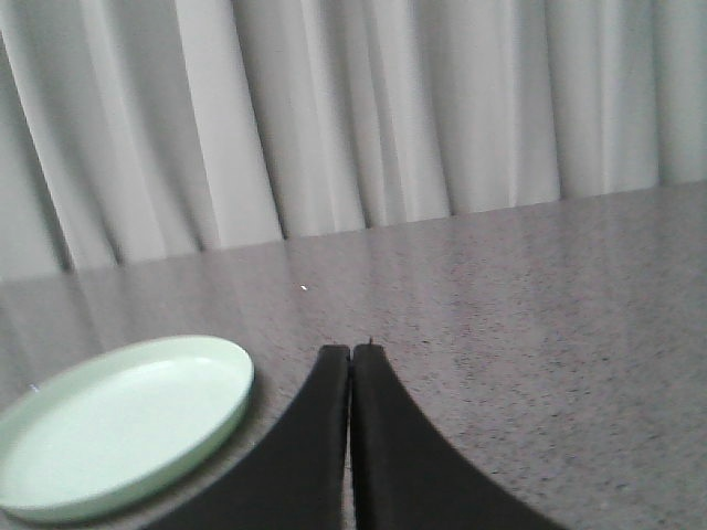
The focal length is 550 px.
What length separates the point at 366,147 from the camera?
30.23 inches

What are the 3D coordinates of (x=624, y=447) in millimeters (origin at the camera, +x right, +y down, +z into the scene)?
(140, 104, 281)

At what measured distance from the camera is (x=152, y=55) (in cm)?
72.2

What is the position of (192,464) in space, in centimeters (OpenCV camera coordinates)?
(-9.3, 12.9, 32.3)

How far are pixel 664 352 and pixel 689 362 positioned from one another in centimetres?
1.7

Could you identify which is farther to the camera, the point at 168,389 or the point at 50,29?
the point at 50,29

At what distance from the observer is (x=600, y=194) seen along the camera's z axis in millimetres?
749

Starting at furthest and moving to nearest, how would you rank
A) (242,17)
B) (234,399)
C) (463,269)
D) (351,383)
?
(242,17) > (463,269) > (234,399) > (351,383)

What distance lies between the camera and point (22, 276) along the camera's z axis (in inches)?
31.47

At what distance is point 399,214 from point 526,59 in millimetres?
266

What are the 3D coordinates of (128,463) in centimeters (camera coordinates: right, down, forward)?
(-13.7, 13.5, 33.9)

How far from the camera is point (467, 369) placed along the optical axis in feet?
1.215

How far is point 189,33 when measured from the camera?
0.705 m

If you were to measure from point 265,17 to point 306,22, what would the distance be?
5.6 centimetres

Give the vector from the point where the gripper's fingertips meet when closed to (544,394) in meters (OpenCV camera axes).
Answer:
(0.116, 0.060, 0.210)

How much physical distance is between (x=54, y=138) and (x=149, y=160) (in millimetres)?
130

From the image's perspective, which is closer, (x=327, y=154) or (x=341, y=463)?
(x=341, y=463)

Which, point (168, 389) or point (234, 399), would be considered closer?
point (234, 399)

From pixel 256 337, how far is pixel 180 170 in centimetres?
36.8

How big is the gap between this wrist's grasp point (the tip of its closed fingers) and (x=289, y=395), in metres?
0.274

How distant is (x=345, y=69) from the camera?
2.418 feet

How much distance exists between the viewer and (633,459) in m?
0.272

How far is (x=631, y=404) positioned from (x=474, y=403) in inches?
3.41

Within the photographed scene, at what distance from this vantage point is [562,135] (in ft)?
2.557

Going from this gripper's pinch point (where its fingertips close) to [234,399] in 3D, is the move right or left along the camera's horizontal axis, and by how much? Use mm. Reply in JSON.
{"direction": "left", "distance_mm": 81}

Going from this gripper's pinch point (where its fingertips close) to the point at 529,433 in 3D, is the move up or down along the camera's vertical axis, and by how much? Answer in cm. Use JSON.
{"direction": "down", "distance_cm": 7.3}

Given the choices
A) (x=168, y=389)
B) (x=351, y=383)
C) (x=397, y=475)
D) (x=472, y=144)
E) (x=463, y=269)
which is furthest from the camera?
(x=472, y=144)
